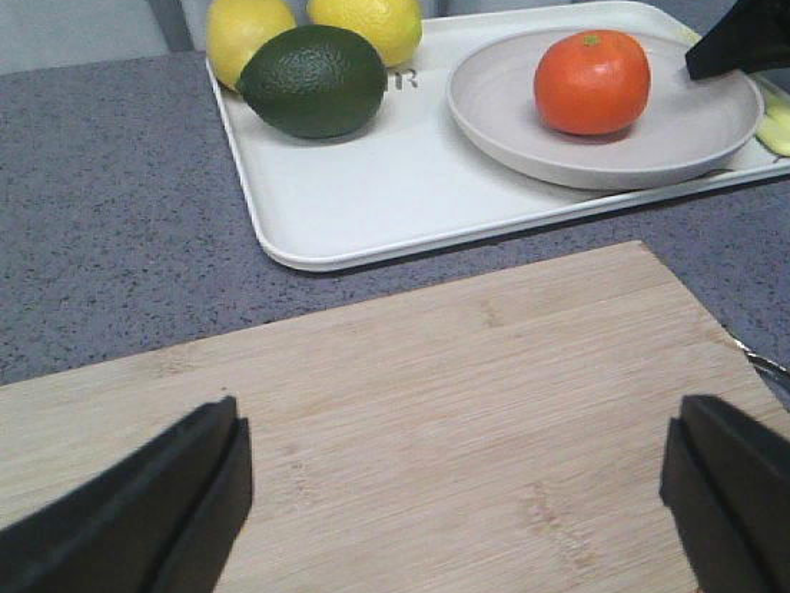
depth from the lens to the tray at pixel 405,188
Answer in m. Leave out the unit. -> 0.406
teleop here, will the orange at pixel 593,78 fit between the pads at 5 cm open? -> No.
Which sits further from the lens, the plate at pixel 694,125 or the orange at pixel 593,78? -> plate
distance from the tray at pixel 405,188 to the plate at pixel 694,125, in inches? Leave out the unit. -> 8.2
